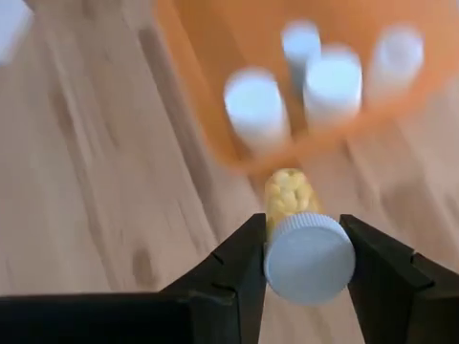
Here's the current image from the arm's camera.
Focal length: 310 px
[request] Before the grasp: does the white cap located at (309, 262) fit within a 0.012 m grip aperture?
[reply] No.
